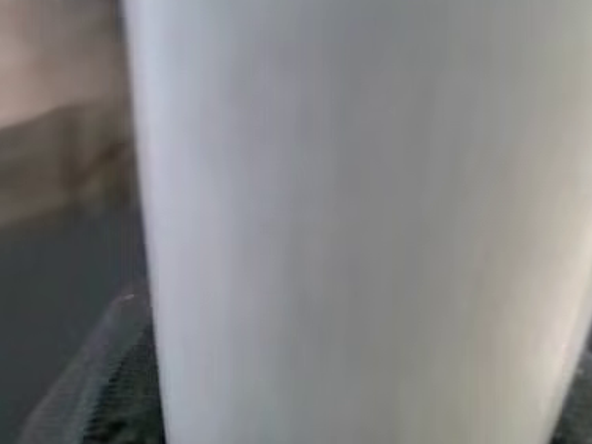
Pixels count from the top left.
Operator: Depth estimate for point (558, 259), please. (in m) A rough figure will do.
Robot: approximately 0.06 m
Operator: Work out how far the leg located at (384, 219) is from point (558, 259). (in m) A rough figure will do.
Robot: approximately 0.02 m
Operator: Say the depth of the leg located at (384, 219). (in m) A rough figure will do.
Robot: approximately 0.05 m
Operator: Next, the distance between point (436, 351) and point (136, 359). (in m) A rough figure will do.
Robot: approximately 0.03 m
